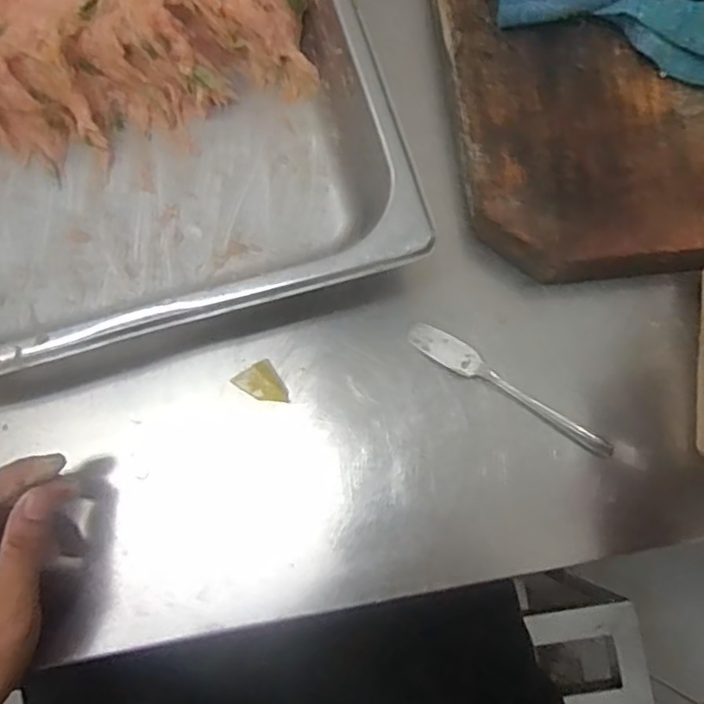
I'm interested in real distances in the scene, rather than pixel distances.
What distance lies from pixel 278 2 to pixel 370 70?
88 millimetres

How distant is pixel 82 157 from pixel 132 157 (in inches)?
1.25

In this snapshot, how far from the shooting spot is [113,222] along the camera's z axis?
0.404 metres

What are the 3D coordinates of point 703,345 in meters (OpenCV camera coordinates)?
(0.208, -0.004, 0.375)

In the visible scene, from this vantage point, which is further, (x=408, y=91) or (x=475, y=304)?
(x=408, y=91)

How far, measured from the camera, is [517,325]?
1.327 feet

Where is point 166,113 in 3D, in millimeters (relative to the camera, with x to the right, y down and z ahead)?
(-120, -155, 411)

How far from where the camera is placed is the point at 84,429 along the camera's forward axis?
37.7cm

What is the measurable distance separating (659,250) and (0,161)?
0.412 metres

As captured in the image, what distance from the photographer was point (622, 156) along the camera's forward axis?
0.376m

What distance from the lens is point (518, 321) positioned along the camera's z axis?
15.91 inches

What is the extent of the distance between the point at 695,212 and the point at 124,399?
356 mm

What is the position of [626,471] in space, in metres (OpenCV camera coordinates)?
(0.191, 0.083, 0.441)

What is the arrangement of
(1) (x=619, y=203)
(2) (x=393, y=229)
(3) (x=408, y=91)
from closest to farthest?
1. (2) (x=393, y=229)
2. (1) (x=619, y=203)
3. (3) (x=408, y=91)

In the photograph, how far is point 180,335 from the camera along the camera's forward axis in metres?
0.414

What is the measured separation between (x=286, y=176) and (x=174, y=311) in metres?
0.133

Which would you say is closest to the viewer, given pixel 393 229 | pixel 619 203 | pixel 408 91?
pixel 393 229

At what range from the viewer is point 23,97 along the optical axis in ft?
1.243

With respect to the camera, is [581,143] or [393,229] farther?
[581,143]

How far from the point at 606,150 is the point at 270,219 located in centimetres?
20.7

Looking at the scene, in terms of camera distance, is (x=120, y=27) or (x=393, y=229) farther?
(x=120, y=27)

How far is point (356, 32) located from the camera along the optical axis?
1.188 feet

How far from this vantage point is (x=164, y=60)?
389 millimetres
